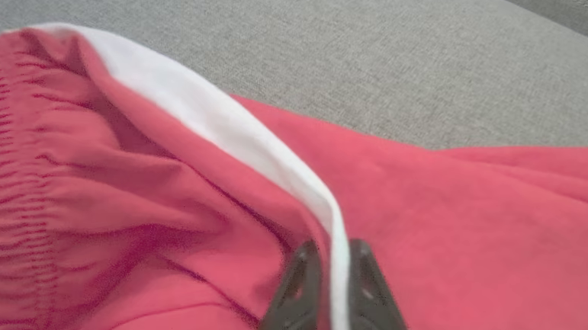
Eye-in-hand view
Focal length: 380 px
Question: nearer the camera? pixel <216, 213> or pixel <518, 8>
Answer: pixel <216, 213>

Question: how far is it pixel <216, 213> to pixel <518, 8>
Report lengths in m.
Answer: ~0.243 m

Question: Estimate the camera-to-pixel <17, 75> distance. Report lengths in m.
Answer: ~0.109 m

